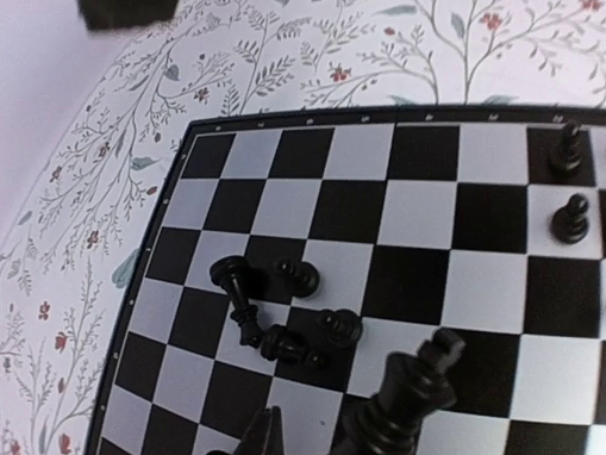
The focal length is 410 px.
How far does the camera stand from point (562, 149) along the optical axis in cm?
14.3

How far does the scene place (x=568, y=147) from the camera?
0.451 feet

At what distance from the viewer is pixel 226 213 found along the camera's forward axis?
0.212 m

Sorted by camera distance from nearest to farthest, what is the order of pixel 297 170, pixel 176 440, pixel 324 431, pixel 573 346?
pixel 573 346 < pixel 324 431 < pixel 176 440 < pixel 297 170

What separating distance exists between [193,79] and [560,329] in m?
0.306

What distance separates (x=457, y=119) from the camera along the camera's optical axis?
0.589ft

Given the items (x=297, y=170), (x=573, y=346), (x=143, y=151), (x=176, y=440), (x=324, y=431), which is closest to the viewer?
(x=573, y=346)

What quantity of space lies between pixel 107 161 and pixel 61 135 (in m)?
0.140

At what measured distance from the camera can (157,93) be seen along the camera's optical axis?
325 millimetres

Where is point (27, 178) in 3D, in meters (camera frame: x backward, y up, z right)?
(-0.383, 0.054, -0.309)

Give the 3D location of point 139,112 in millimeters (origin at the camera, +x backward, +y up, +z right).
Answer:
(-325, 99, -142)

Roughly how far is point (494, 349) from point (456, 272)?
3.4 cm

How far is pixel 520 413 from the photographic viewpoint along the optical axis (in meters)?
0.120

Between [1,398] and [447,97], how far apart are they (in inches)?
15.89

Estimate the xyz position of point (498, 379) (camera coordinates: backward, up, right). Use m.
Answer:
(-0.128, -0.055, 0.070)

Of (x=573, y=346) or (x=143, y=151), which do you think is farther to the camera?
(x=143, y=151)

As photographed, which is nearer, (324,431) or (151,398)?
(324,431)

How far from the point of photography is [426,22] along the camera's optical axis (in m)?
0.237

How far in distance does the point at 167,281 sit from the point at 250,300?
2.18 inches

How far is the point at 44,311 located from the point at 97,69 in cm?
29.4

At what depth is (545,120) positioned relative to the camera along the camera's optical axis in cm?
16.1

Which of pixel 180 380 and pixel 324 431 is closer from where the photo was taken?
pixel 324 431

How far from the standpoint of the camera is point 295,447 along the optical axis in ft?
0.483
